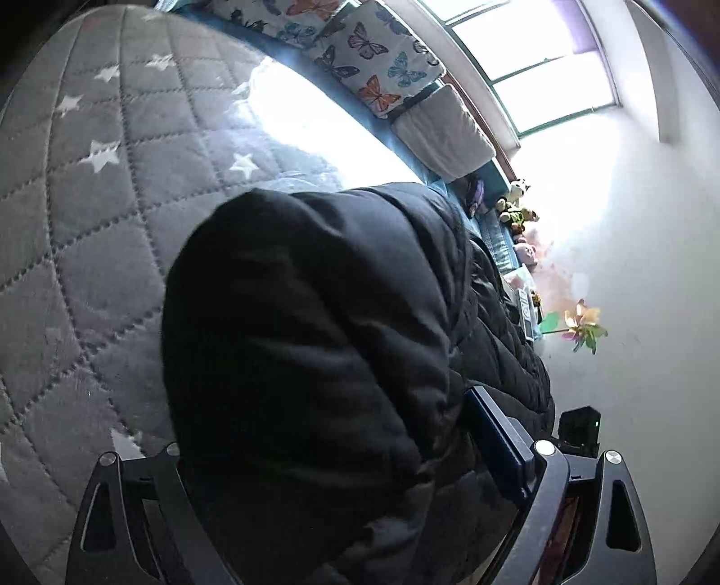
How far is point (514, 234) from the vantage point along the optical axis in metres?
1.987

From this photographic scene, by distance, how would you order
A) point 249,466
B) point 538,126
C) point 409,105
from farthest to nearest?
point 538,126 → point 409,105 → point 249,466

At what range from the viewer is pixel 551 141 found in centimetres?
180.0

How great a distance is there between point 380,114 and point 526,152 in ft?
5.668

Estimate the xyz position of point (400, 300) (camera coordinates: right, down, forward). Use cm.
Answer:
(1.2, -0.2, 8.1)

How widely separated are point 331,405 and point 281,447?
1.8 centimetres

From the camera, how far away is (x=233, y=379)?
0.064 meters

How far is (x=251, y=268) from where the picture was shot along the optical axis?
66 millimetres

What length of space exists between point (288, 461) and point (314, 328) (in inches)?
1.42

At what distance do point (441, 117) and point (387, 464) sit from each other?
1.734 m

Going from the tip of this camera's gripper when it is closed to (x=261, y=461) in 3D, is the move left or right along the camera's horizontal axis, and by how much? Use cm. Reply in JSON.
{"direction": "left", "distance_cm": 2.6}

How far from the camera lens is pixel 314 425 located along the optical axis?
6.4 centimetres

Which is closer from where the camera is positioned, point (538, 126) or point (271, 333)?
point (271, 333)

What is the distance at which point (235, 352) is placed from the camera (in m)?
0.065

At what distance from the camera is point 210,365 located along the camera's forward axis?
65mm

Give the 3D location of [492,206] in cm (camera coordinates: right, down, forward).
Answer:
(109.7, -83.7, 197.9)

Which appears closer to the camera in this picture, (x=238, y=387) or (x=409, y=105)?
(x=238, y=387)

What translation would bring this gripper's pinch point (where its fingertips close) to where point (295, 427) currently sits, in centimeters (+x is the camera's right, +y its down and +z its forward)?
(-1.6, -0.5, -6.7)

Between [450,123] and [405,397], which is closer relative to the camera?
[405,397]

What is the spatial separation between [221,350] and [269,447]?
29mm

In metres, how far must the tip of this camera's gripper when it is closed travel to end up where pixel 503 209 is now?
2.276

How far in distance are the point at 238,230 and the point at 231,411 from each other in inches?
1.89

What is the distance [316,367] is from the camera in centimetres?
6.6

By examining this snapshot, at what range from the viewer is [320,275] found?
72 mm

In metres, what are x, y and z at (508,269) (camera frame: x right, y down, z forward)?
(1.055, -0.277, 1.743)

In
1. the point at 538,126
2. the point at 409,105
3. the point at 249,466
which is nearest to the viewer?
the point at 249,466

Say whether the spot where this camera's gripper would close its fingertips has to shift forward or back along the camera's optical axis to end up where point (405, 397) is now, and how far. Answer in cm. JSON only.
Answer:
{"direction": "back", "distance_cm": 5.3}
